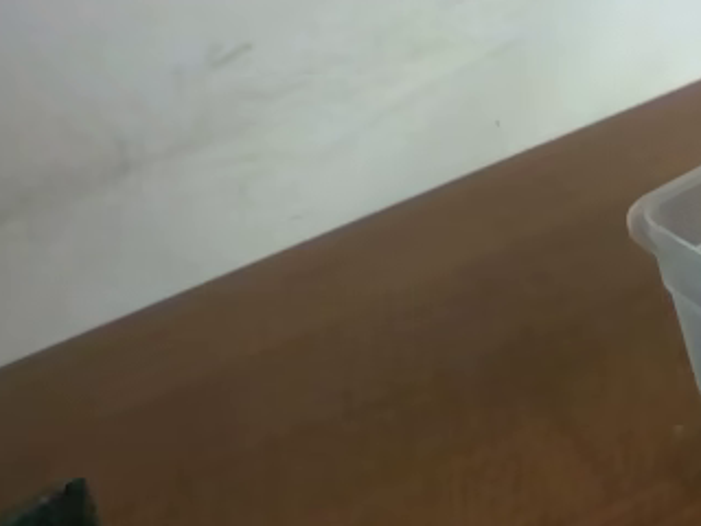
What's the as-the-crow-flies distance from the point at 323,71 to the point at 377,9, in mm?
I get 65 mm.
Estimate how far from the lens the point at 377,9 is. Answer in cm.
56.1 cm or so.
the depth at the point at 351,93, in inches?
Around 23.2 in.
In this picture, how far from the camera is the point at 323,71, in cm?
Around 58.0 cm.
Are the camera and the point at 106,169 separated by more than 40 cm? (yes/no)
yes
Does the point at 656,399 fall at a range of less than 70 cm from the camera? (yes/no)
yes
